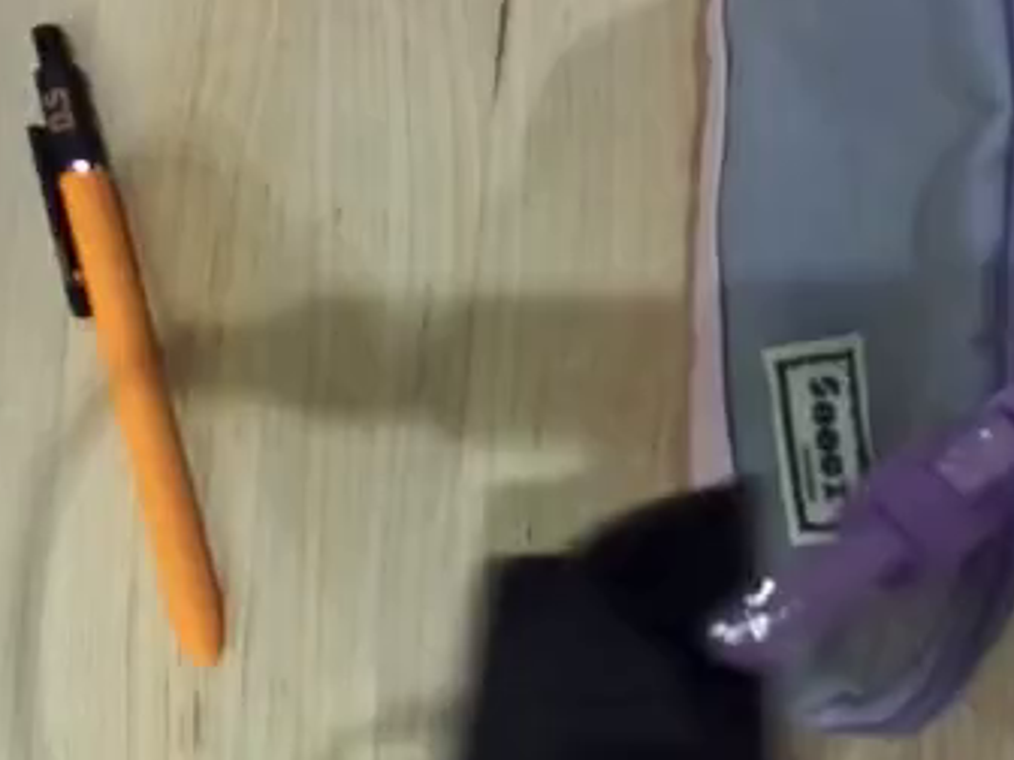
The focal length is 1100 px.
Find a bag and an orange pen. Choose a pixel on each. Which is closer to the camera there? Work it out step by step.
Bag: pixel (949, 28), depth ≈ 18.1 cm
Orange pen: pixel (67, 146), depth ≈ 24.3 cm
Depths: 18.1 < 24.3
Answer: bag
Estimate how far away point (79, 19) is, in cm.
25.2
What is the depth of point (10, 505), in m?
0.25
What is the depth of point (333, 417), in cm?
25.5
